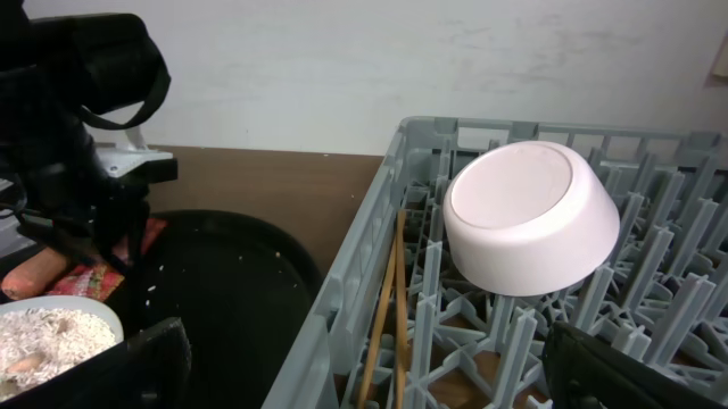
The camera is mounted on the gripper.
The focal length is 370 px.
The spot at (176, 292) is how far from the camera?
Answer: 348 mm
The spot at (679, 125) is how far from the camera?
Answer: 538 mm
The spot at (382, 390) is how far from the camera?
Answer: 249 mm
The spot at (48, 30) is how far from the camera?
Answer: 248 mm
